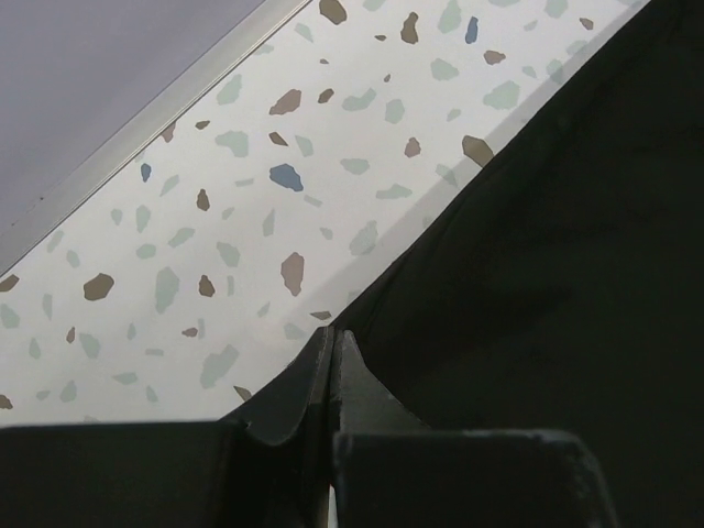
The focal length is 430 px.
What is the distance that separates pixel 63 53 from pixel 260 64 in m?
0.097

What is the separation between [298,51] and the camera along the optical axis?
246 millimetres

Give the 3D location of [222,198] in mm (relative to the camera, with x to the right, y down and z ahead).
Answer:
(-76, -38, 239)

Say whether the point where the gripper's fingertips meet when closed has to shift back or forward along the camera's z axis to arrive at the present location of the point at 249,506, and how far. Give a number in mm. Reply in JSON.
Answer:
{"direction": "back", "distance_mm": 106}

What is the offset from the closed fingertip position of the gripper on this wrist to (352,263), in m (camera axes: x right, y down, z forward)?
(0.005, -0.027, 0.076)

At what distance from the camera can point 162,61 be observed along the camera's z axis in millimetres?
245

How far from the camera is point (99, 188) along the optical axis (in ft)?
0.826

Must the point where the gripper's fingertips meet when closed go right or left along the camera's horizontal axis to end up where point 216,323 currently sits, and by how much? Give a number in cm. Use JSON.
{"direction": "left", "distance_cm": 6.8}

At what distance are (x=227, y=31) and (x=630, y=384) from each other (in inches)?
11.33

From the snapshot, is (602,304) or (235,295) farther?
(235,295)

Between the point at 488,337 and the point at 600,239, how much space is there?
71mm

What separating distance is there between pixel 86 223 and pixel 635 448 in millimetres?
308

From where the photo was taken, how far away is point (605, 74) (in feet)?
0.704

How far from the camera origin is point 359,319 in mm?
205

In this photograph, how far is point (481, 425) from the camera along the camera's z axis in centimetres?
20.1

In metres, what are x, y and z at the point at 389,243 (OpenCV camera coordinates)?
(0.016, -0.012, 0.224)

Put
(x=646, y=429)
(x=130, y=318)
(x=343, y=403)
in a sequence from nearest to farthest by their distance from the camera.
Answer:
(x=343, y=403), (x=646, y=429), (x=130, y=318)

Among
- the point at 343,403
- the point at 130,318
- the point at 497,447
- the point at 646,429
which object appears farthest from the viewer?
the point at 130,318

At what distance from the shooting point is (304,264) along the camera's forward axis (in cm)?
22.8

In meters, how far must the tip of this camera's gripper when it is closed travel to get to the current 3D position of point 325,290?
0.078

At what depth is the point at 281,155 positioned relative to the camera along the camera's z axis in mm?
238

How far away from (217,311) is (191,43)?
15.7 cm

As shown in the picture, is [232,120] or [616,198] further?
[232,120]

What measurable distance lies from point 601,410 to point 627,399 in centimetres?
1.3

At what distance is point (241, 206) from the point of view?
237 mm

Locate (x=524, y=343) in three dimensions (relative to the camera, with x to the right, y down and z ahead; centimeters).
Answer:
(7.8, 3.6, 20.3)

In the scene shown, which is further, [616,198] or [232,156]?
[232,156]
